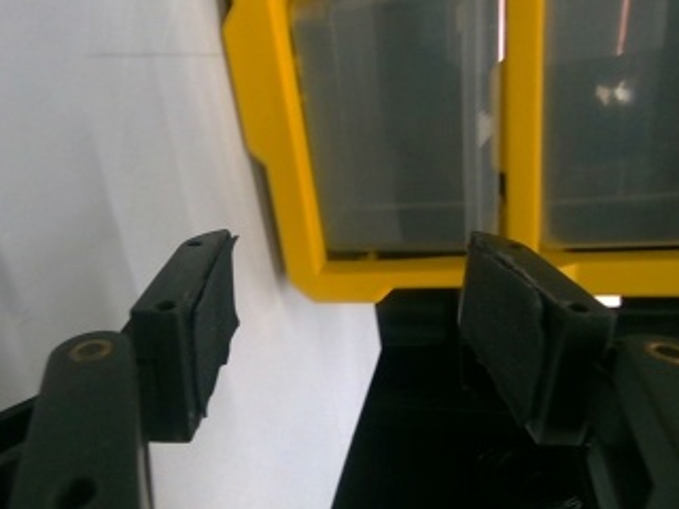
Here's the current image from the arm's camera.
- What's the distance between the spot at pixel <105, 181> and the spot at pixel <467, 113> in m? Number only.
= 0.131
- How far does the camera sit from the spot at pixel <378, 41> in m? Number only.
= 0.183
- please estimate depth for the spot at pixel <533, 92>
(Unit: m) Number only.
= 0.174
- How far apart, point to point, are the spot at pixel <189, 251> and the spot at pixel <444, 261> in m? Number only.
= 0.142
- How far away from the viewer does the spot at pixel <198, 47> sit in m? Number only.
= 0.165
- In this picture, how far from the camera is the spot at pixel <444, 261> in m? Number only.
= 0.211
